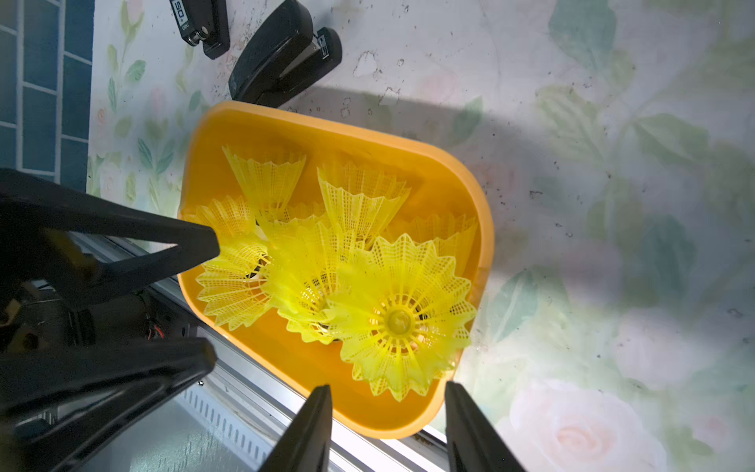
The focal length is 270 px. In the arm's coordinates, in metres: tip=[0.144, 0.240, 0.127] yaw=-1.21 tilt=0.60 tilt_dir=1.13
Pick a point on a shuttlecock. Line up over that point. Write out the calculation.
Shuttlecock: pixel (400, 323)
Going straight down, the gripper lands at: (416, 347)
Error right in the image ≈ -0.009 m
Error up in the image ≈ 0.011 m
Image right, in the arm's axes = (cos(yaw), sin(yaw)) = (cos(-1.21), sin(-1.21)) = (0.353, -0.936)
Image up, in the arm's axes = (-sin(yaw), cos(yaw)) = (0.936, 0.353)
Move = error right × image right + error up × image up = -0.009 × (0.353, -0.936) + 0.011 × (0.936, 0.353) = (0.007, 0.012) m
Target = tip + move = (0.144, 0.240) + (0.007, 0.012) = (0.151, 0.252) m
Distance to move = √(0.007² + 0.012²) = 0.014 m
Lined up already (within 0.02 m)? 0.014 < 0.02, so yes
